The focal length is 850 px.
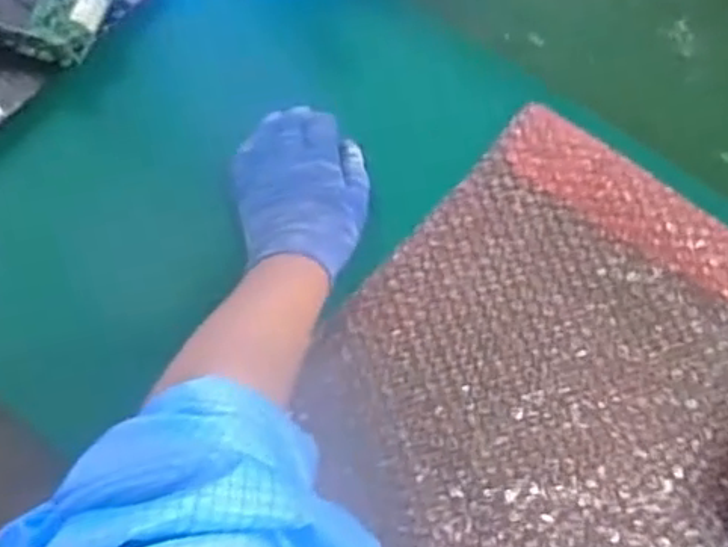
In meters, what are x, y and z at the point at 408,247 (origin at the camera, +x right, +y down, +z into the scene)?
(0.036, -0.019, 0.635)

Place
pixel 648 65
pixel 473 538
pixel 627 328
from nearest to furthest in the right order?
1. pixel 473 538
2. pixel 627 328
3. pixel 648 65

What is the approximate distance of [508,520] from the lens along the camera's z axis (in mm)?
556

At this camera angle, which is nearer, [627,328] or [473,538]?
[473,538]

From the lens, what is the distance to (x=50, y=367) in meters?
0.60

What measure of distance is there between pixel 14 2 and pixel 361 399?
0.46 metres

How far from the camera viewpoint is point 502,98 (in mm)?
693

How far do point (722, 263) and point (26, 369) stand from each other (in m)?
0.49

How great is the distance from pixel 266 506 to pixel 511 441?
0.30 m

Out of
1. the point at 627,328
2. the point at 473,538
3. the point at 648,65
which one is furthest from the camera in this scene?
the point at 648,65

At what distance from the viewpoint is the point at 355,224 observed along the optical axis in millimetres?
609

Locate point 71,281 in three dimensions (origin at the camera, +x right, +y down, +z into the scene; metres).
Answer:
(-0.205, 0.007, 0.622)

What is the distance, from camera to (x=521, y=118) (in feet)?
2.17

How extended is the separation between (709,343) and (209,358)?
1.197 ft

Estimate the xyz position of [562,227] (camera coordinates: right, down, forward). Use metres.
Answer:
(0.154, -0.035, 0.639)

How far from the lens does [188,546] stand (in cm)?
28.2

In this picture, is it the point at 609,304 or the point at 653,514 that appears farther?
the point at 609,304

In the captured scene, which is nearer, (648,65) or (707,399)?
(707,399)

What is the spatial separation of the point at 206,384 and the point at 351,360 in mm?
202

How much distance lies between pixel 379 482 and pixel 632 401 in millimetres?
188

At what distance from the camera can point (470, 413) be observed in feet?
1.91

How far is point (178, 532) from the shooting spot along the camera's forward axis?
11.54 inches

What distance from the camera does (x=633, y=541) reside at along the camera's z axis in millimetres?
549
